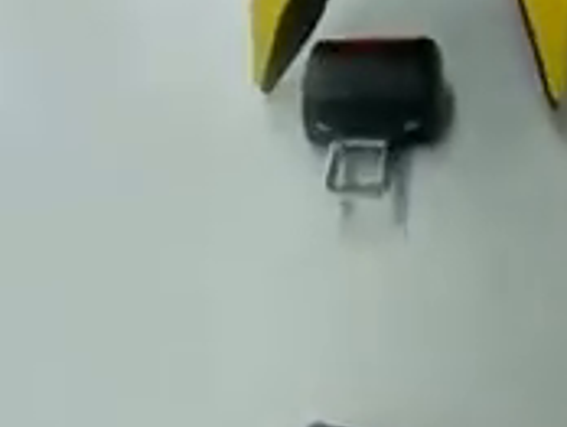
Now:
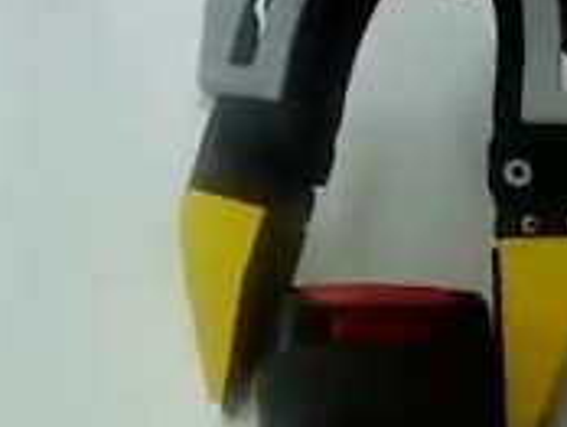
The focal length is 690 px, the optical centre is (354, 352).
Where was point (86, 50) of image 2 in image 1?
[104, 71]
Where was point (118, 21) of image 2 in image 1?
[133, 41]
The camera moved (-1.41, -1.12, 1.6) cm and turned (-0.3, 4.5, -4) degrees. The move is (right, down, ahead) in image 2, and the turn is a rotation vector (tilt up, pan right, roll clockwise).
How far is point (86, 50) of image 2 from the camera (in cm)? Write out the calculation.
Same point in image 1: (104, 71)
Lens distortion: too large to triangulate
Estimated depth ≈ 28.9 cm
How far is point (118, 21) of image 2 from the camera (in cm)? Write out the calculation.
Same point in image 1: (133, 41)
Lens distortion: too large to triangulate
Estimated depth ≈ 30.9 cm
